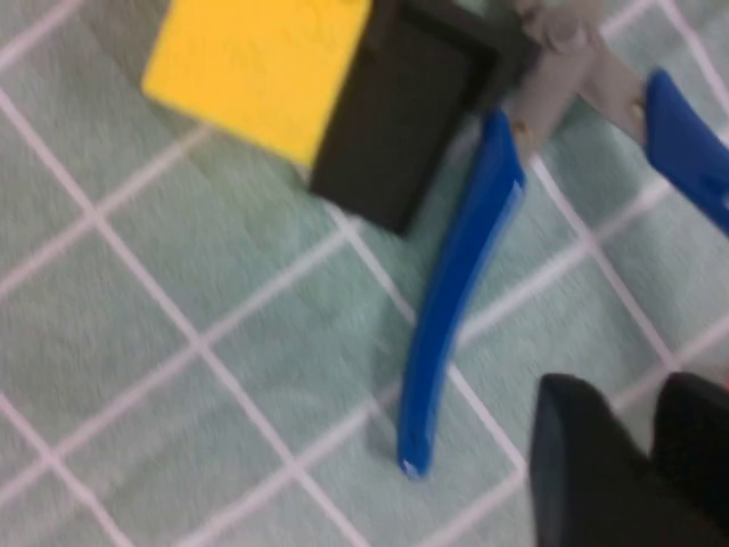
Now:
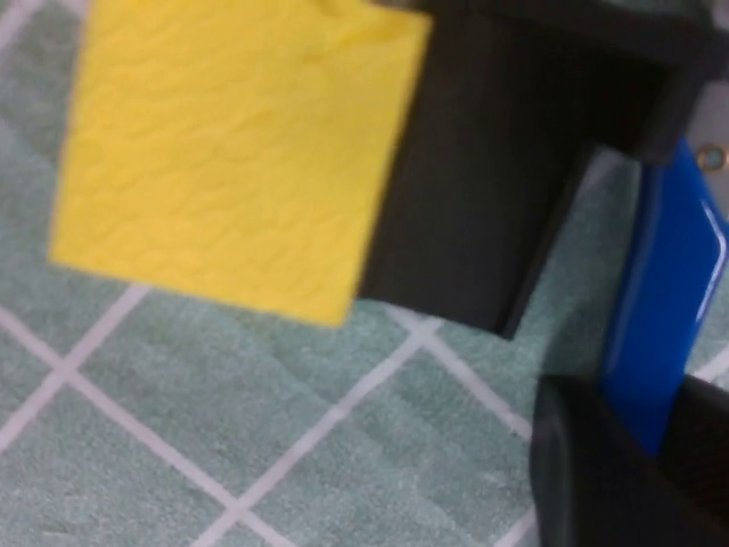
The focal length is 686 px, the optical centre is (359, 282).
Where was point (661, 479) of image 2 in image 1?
on the gripper
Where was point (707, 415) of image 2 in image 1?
on the gripper
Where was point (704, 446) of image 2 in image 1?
on the gripper
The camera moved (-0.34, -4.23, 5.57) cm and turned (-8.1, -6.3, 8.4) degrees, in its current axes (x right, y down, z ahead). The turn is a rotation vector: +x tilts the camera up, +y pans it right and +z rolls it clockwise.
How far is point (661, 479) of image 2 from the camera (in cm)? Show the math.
Match in image 1: it moves with the camera, so can't triangulate
Depth by eye ≈ 7.5 cm
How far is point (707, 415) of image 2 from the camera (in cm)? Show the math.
Match in image 1: it moves with the camera, so can't triangulate
Depth by eye ≈ 9.5 cm
